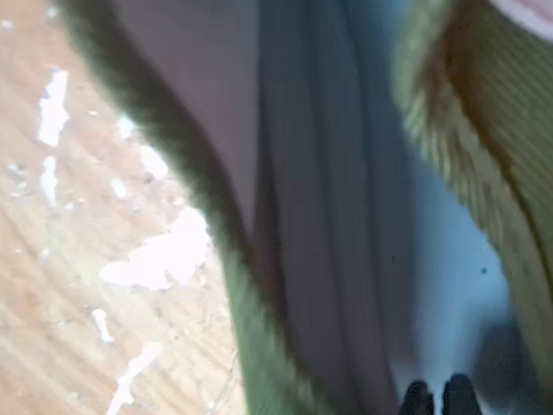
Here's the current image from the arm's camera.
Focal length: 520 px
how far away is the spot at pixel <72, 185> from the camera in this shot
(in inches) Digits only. 6.8
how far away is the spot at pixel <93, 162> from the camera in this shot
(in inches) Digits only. 6.6
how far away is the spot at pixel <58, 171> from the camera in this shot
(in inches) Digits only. 6.8
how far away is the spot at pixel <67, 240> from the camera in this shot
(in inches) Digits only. 7.1
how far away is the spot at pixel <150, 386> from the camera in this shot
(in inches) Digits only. 7.2
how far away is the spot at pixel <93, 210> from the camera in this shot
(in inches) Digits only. 6.8
